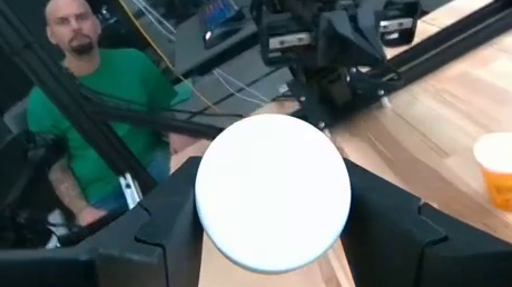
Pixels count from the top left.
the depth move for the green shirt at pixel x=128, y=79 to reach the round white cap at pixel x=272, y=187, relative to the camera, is closer
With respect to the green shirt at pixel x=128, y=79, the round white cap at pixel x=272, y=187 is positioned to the right in the frame.
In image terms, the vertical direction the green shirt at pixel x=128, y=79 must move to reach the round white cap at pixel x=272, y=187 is down.
